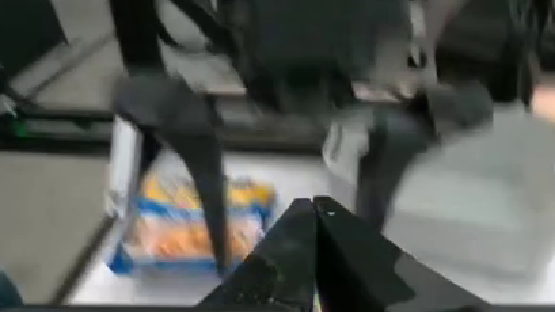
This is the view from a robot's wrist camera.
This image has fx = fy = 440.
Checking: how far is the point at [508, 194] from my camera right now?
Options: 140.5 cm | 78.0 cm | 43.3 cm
43.3 cm
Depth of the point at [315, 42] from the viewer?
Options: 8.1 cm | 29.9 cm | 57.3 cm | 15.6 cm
15.6 cm
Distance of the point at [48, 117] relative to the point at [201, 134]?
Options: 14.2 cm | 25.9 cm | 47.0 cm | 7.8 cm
47.0 cm
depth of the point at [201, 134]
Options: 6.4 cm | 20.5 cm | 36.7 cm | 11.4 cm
20.5 cm
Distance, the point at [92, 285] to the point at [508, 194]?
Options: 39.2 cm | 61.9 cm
39.2 cm
